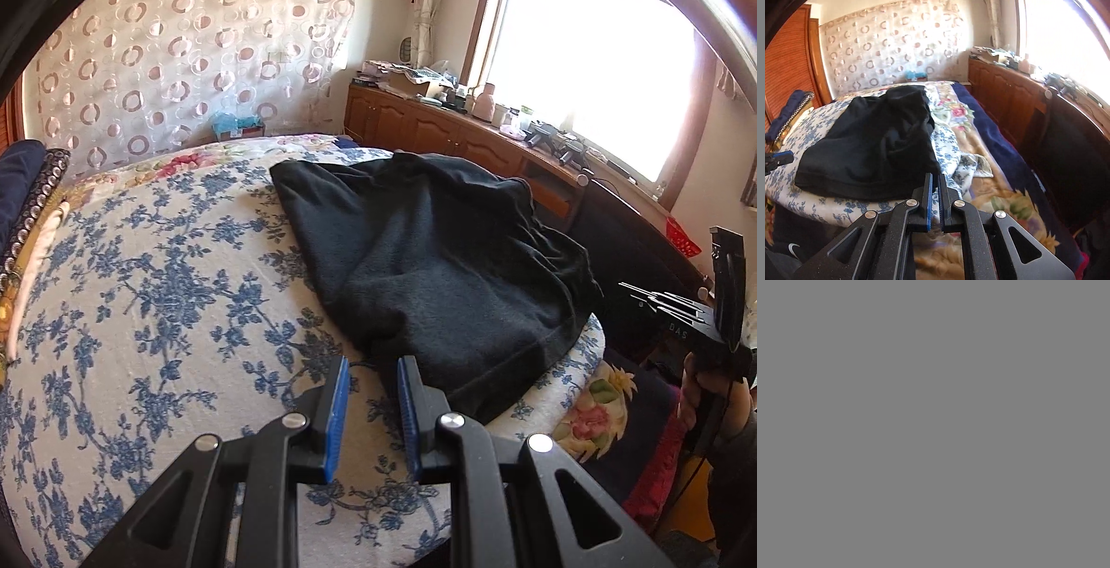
Along the camera's viewing axis, the wooden cabinet at pixel (1006, 90) is 116 cm out.
The camera is separated from the flowered blanket at pixel (980, 138) by 63 cm.
In this image, the depth of the spot at (1040, 84) is roughly 74 cm.
The depth of the spot at (915, 229) is 6 cm.
